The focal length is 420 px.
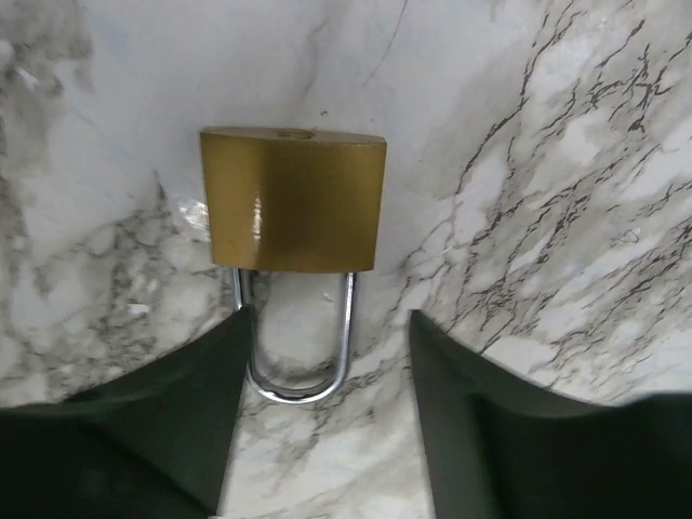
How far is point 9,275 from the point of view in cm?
16.0

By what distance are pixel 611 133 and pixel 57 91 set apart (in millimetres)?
180

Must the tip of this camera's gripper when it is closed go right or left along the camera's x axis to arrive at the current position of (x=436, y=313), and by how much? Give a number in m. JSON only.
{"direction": "right", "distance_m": 0.042}

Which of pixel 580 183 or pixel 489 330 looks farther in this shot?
pixel 489 330

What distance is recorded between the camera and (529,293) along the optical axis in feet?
0.563

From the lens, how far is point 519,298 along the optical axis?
0.566 feet

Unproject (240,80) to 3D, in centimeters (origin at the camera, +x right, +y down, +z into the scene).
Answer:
(-3.4, -5.7, 13.1)

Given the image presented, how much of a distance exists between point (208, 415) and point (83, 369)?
0.406 feet

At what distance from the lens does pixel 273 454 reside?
21.3 cm

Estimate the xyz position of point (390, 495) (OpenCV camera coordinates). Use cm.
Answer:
(2.3, 12.7, 23.2)

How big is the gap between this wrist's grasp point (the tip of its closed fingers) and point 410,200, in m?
0.050

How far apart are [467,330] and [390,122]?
0.092 metres

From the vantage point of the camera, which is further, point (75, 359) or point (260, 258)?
point (75, 359)

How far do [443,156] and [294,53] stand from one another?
5.8cm

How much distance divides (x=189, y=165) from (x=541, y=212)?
0.413 ft

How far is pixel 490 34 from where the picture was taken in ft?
0.416

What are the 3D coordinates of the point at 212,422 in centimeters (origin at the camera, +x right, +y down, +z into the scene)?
(-3.1, 3.6, 9.7)

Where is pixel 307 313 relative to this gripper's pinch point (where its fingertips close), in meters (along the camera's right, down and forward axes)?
(-0.010, 0.001, 0.023)

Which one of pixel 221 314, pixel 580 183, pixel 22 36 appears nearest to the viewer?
pixel 22 36

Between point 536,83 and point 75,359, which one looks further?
point 75,359

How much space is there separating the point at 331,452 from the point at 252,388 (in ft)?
0.186

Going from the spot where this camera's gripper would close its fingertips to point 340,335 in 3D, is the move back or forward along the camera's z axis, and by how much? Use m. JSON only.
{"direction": "forward", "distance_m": 0.029}

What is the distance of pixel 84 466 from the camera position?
0.053 m

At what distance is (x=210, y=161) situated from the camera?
4.99 inches

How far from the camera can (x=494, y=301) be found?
6.80 inches

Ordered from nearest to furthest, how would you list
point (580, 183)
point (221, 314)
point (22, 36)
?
1. point (22, 36)
2. point (580, 183)
3. point (221, 314)

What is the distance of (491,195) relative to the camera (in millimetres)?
151
